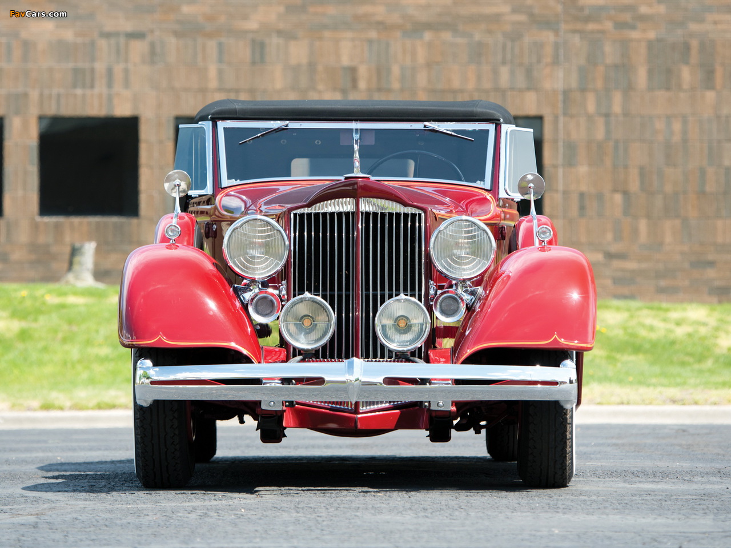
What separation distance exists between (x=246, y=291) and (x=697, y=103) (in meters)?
29.0

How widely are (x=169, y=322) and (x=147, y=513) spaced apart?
1.23 m

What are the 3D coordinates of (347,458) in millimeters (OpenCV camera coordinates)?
(-127, 1301, 15820)

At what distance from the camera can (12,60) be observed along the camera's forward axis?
40.1 m

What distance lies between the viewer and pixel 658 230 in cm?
4041

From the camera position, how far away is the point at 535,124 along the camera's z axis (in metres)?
40.4

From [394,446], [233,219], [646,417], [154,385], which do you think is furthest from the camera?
[646,417]

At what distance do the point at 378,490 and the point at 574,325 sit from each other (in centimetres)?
144

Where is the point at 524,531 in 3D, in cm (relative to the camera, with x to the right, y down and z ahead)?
(63, 102, 892)

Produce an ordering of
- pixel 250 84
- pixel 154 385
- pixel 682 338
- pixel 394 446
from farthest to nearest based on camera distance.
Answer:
pixel 250 84 > pixel 682 338 > pixel 394 446 > pixel 154 385

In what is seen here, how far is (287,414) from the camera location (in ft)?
37.0

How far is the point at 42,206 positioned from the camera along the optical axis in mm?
41437

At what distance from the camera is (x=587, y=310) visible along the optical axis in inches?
433

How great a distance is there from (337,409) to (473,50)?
2937cm

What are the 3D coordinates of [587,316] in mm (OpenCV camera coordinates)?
(1083, 208, 10969)

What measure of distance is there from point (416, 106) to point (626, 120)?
2588 cm

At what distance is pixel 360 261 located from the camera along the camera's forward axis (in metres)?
11.6

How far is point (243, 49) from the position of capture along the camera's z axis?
131ft

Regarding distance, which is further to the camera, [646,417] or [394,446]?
[646,417]

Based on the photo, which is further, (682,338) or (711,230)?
(711,230)

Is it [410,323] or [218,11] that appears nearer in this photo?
[410,323]

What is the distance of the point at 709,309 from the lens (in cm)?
3587

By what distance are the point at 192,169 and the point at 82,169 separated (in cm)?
2730
